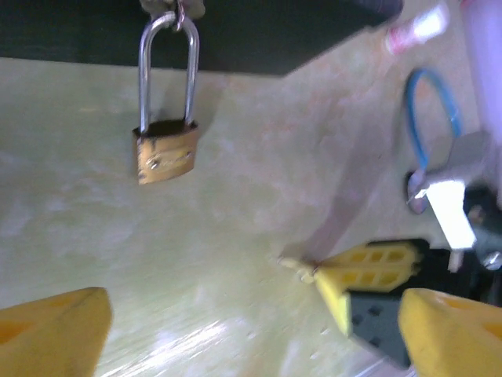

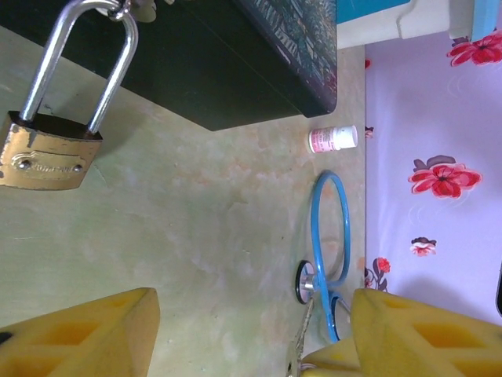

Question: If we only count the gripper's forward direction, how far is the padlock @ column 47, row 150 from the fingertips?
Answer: 2.8 cm.

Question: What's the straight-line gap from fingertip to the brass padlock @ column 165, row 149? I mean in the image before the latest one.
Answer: 7.4 cm.

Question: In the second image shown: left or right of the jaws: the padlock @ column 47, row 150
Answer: Left.

